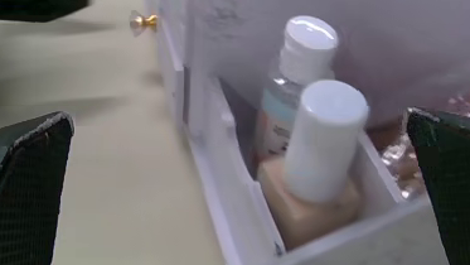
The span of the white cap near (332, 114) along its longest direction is 0.05 metres.
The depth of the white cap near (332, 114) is 0.17 metres.
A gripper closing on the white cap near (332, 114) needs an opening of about 0.02 metres.
